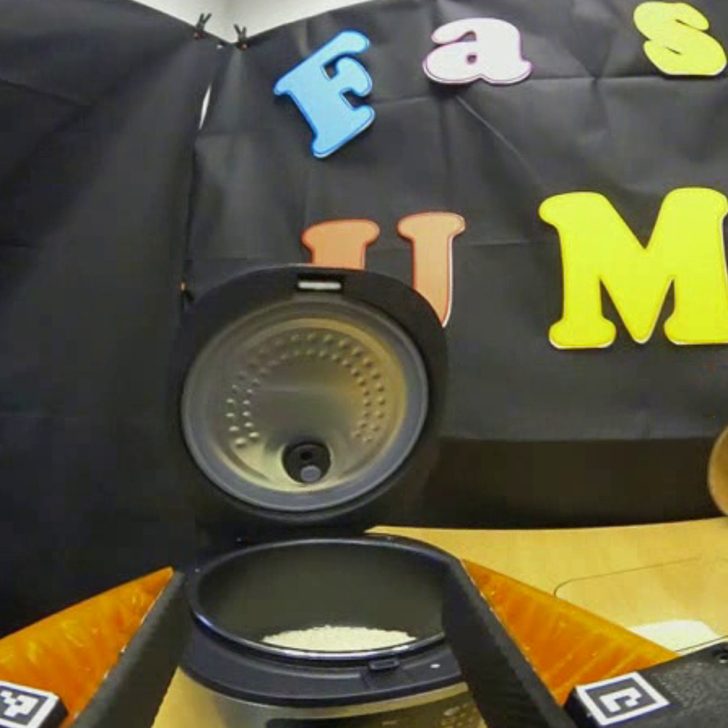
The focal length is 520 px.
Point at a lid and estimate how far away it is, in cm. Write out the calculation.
Pixel: (314, 346)
Edges: (173, 404), (441, 396)
Size in the image = √((441 - 173)² + (404 - 396)²) = 268 px
Physical size ≈ 19.5 cm
Depth = focal length · physical size / size in the image = 520 · 19.5 / 268 = 37.8 cm
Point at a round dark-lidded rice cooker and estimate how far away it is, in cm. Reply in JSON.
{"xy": [320, 696], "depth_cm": 18.0}
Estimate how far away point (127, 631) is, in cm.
10.4
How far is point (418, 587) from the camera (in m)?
0.32
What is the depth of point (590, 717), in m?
0.06
